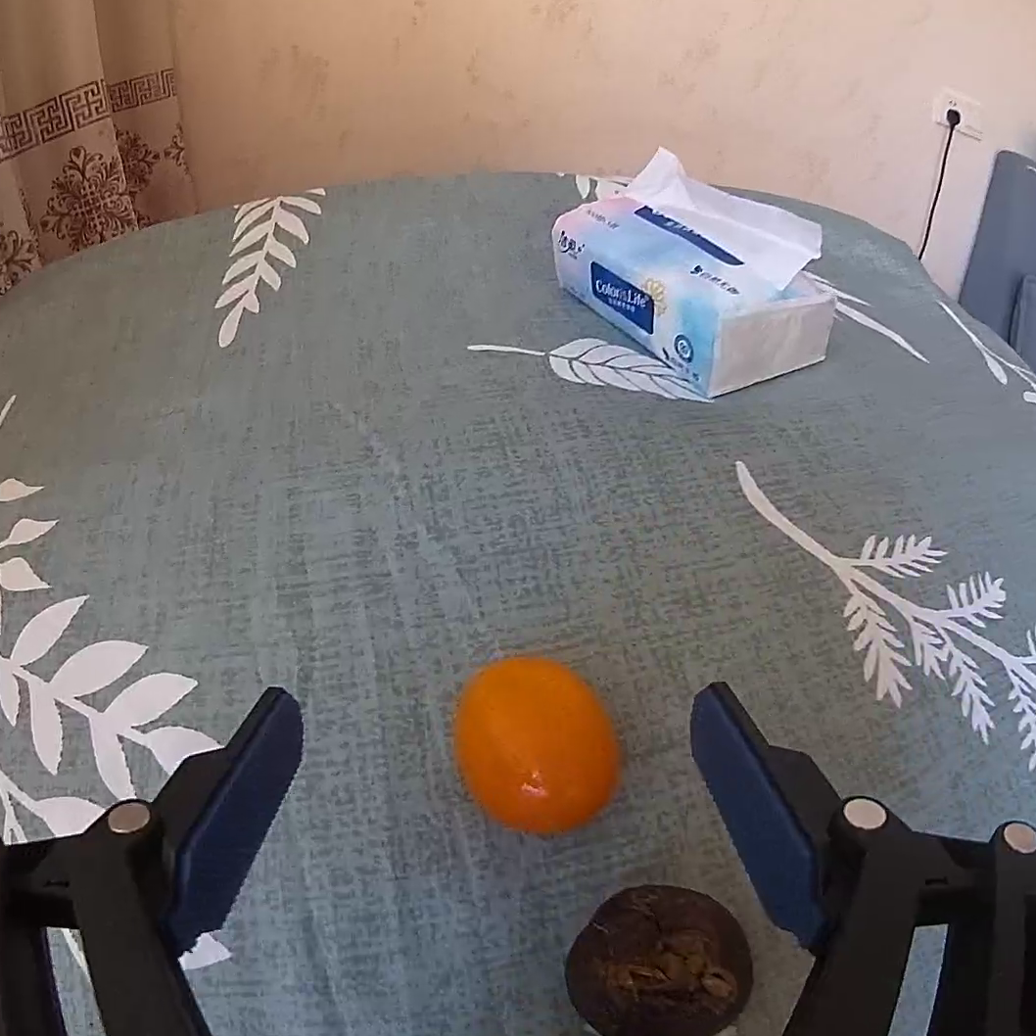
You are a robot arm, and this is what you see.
Of the tissue pack and the dark brown round fruit at pixel 662,962, the one sitting further away is the tissue pack.
The orange at pixel 538,753 is approximately 3.6 cm in width.
Between the orange at pixel 538,753 and the dark brown round fruit at pixel 662,962, the distance is 5.5 cm.
